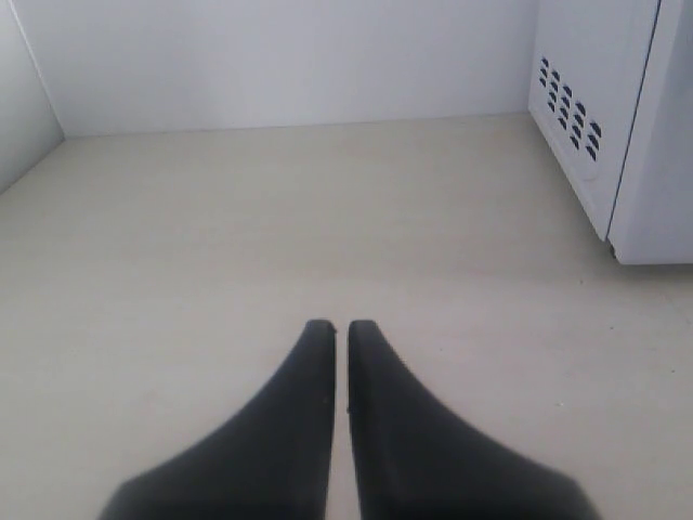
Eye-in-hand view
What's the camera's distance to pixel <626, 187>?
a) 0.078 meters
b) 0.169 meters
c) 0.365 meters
c) 0.365 meters
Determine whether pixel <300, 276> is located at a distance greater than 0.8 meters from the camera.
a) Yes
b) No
b) No
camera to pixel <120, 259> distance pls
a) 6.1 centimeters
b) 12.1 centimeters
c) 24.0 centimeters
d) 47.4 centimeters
d) 47.4 centimeters
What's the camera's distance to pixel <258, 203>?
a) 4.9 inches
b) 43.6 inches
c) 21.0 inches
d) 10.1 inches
c) 21.0 inches
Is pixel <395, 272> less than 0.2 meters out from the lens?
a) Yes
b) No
b) No
